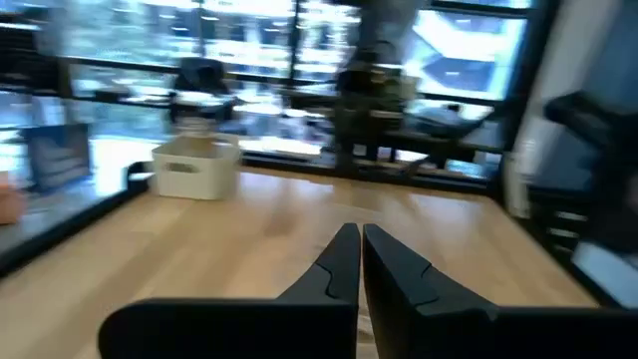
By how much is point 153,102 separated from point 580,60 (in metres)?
2.71

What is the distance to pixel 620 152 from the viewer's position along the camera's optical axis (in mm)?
686

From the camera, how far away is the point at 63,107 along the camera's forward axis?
102.78 inches

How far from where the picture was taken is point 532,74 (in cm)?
65.5

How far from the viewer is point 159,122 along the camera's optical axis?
2.99m

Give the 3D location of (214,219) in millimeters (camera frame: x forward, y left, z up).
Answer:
(530, 176, -61)

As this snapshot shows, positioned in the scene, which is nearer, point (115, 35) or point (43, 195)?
point (43, 195)

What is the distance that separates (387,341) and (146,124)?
11.221 ft

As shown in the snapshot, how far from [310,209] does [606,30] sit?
2.31 metres

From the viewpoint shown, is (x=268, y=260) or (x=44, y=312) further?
(x=268, y=260)

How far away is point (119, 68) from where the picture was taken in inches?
127.95

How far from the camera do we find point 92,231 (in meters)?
0.46

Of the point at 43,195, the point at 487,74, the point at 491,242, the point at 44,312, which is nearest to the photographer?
the point at 44,312

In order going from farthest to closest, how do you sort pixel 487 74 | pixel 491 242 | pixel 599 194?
1. pixel 487 74
2. pixel 599 194
3. pixel 491 242

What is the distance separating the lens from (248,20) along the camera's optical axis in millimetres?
3088

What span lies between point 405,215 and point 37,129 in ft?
9.47

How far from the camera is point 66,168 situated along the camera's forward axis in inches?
100.47

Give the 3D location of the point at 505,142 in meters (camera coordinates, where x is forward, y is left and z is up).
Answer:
(0.709, -0.407, 0.091)

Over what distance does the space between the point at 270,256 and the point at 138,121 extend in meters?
3.11

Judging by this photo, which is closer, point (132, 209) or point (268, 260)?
point (268, 260)

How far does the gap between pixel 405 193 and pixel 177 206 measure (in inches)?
18.18

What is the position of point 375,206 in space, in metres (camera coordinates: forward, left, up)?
(0.637, -0.105, -0.047)

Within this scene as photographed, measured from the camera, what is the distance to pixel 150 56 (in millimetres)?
3226
